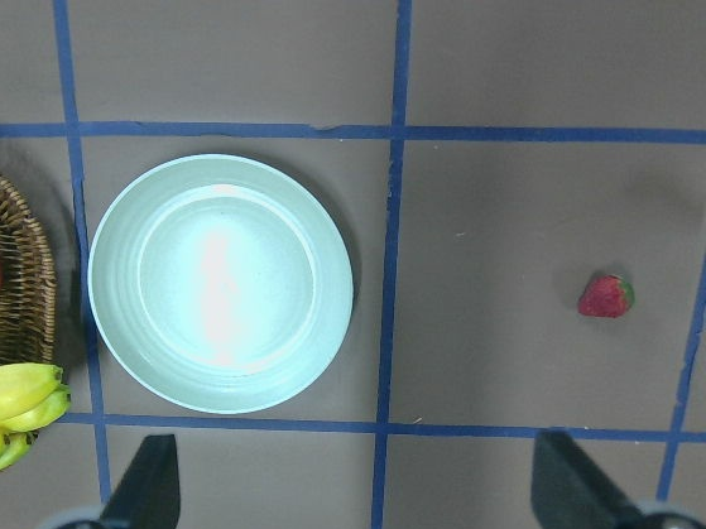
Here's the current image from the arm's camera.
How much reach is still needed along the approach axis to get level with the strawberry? 10.9 inches
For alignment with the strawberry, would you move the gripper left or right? right
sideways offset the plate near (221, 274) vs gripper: left by 3.5 inches
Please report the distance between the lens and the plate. 17.9 inches
